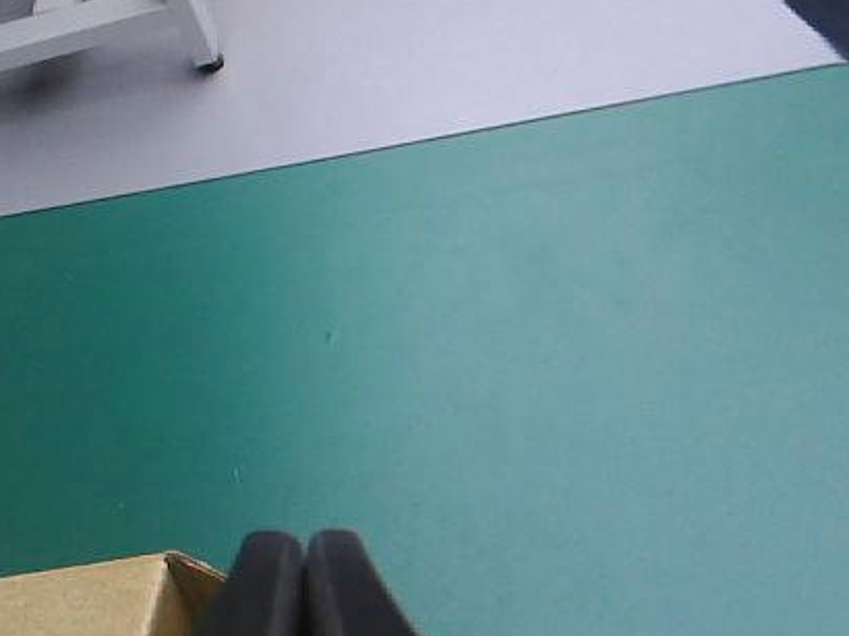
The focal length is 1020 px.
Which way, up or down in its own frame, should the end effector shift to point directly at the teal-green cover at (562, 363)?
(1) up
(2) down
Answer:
(2) down
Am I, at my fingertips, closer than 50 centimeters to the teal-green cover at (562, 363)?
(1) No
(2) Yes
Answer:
(2) Yes
